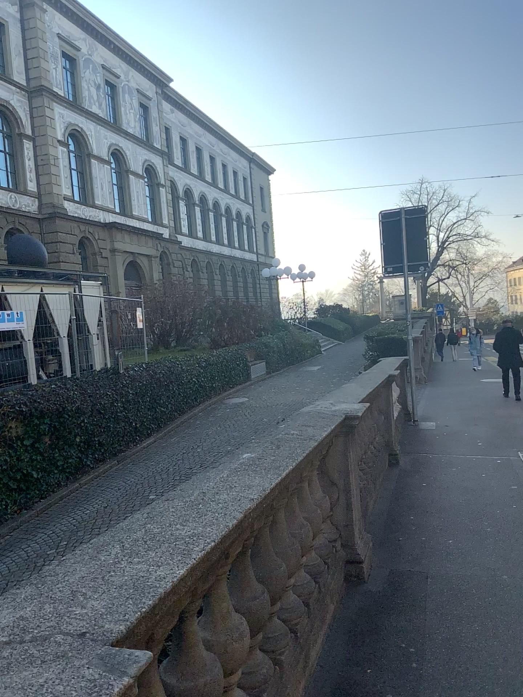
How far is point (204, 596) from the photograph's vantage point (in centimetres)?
187

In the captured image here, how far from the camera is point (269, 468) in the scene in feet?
7.18

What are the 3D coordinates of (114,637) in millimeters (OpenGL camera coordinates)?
(-254, -515, -1006)

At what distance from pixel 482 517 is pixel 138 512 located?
373cm

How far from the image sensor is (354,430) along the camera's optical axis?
12.5 ft

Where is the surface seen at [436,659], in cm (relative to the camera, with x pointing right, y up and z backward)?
(83, -151, -274)

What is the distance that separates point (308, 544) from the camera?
2941 mm

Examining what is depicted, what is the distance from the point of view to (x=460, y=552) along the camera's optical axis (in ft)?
13.0

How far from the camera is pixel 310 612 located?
2846 mm

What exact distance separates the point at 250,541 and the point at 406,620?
138 centimetres

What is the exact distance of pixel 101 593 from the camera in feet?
3.78

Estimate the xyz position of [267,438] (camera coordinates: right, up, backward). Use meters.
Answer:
(0.03, -0.46, -2.74)

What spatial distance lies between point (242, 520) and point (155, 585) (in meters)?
0.47

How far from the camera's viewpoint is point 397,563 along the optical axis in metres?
3.83

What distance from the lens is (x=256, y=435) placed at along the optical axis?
2848 mm

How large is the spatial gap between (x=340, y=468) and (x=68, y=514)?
6.84 feet
